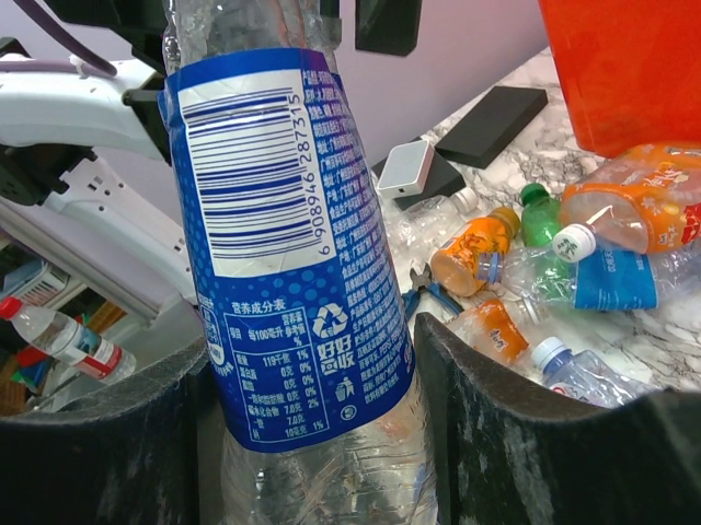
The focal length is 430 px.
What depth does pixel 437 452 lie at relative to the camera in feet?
0.348

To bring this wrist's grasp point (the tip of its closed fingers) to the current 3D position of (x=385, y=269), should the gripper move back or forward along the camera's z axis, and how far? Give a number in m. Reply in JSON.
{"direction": "back", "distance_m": 0.047}

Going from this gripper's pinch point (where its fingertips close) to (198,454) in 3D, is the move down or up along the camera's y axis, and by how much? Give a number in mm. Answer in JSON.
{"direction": "down", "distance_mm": 20}

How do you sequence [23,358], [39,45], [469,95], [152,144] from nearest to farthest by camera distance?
[152,144]
[39,45]
[469,95]
[23,358]

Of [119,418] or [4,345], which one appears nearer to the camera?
[119,418]

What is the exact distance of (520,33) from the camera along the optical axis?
784mm

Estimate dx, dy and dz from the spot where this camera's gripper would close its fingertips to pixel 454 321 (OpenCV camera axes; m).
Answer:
(0.108, 0.037, 0.289)

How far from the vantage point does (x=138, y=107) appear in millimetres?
282

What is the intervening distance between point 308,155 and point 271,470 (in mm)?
70

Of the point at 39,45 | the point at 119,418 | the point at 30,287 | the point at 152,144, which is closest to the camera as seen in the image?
the point at 119,418

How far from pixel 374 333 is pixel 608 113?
52.3cm

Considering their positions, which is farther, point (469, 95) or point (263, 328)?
point (469, 95)

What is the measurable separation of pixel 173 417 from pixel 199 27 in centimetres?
8.1

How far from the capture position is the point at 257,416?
92 millimetres

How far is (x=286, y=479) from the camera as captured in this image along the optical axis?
3.86 inches

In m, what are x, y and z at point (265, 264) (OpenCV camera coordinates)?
(-0.018, 0.000, 0.087)

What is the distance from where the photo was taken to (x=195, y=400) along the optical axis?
0.287 ft

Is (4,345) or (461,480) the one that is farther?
(4,345)

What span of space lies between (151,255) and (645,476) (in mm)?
515

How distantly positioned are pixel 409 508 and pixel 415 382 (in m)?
0.031

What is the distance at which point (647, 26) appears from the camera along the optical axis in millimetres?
382

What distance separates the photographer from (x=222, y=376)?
95mm

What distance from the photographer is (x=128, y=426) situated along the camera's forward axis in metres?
0.063

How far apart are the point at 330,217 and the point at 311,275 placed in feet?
0.042

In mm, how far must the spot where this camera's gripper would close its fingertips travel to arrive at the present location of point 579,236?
290

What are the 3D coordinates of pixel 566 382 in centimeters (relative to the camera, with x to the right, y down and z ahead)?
(18.1, 10.0, 36.3)

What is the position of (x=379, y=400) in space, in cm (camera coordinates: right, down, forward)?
(0.6, 3.1, 9.7)
